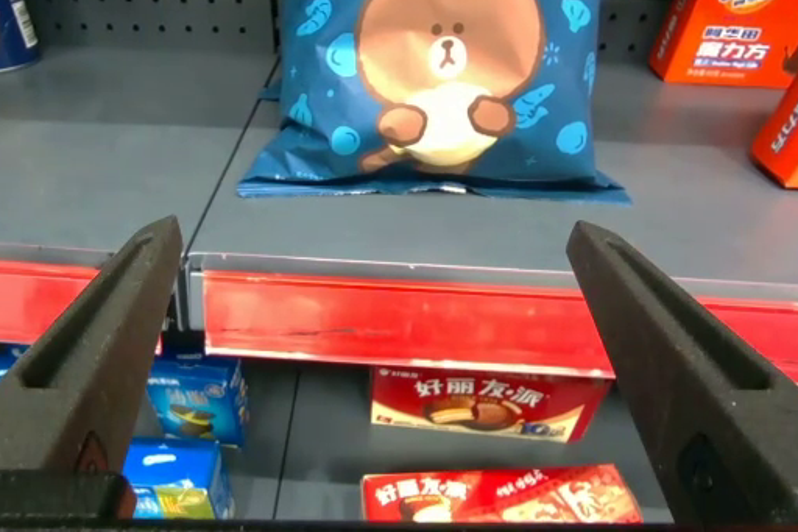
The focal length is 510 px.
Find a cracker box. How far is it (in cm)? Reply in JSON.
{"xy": [526, 406], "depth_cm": 56.1}
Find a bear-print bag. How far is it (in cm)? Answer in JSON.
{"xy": [440, 58], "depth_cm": 23.6}
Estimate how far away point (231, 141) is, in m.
0.334
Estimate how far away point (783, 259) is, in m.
0.239
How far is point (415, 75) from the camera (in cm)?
23.9
